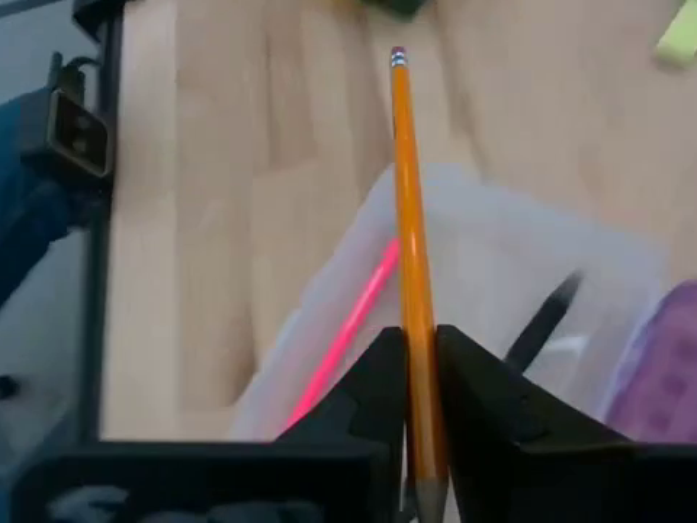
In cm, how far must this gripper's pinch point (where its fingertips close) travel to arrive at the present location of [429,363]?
1.5

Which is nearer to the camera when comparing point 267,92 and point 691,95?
point 691,95

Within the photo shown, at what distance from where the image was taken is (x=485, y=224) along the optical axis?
24.5cm

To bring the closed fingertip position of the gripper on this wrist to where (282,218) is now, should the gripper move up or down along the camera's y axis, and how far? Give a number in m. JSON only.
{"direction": "up", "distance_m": 0.044}

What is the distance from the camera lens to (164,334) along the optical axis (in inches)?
10.57

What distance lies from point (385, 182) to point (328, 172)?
0.035 meters

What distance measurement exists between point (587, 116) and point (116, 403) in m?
0.303

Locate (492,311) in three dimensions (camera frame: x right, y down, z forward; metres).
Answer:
(0.071, 0.025, 0.227)

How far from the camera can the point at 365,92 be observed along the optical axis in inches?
11.48

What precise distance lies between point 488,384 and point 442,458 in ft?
0.063

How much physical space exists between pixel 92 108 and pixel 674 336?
372 mm

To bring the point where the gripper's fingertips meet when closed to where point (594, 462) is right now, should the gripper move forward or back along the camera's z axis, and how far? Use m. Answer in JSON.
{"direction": "back", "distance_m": 0.068}

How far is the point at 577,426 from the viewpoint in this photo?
0.196 feet

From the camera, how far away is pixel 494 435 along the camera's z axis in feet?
0.207

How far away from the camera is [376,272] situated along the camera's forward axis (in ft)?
0.799

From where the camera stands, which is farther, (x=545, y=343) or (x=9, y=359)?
(x=9, y=359)

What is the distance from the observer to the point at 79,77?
0.319 metres

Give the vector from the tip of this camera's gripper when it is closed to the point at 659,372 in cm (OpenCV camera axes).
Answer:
(12.2, 3.0, 9.0)

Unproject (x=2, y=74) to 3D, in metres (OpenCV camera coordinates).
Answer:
(-1.209, -0.653, 1.684)

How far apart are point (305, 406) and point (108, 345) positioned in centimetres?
12.6

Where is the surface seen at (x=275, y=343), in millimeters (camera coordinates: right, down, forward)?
(-39, 43, 251)

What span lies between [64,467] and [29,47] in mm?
2146

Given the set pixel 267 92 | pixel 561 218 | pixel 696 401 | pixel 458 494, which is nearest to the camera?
pixel 458 494

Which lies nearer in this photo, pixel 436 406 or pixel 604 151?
pixel 436 406

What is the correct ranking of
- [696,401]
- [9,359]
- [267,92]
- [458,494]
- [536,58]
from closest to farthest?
[458,494] → [696,401] → [536,58] → [267,92] → [9,359]

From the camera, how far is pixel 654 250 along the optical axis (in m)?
0.221

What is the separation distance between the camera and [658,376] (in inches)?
7.79
